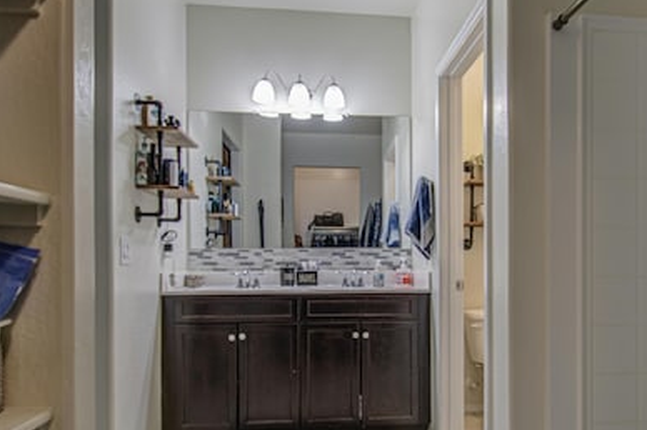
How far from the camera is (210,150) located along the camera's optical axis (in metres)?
3.89

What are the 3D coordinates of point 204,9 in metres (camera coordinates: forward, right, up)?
(3.93, -0.80, 1.41)

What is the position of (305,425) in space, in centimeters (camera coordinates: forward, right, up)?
(328, -9, -121)

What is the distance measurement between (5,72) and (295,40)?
299cm

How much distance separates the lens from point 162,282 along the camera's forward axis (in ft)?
11.0

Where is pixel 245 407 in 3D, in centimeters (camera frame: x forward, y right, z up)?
(328, -42, -109)

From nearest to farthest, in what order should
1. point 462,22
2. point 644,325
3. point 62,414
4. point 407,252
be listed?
point 62,414 < point 644,325 < point 462,22 < point 407,252

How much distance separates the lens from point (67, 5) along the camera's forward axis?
114cm

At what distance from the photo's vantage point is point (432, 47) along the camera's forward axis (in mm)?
3212

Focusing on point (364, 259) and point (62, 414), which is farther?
point (364, 259)

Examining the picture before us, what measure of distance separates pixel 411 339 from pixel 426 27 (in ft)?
6.27

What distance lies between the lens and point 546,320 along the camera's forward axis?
1.91m

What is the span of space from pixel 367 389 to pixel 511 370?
148 cm

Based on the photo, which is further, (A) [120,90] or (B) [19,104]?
(A) [120,90]

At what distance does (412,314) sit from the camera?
3291 millimetres

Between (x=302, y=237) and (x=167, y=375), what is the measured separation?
123 cm

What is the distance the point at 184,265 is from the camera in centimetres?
378

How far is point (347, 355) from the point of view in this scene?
3.28 m

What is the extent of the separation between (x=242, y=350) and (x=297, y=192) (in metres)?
1.20

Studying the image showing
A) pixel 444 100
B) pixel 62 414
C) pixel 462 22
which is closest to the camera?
pixel 62 414

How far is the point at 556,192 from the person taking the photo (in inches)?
75.1

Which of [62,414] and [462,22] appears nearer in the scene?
[62,414]

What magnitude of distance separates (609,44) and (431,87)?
1443mm
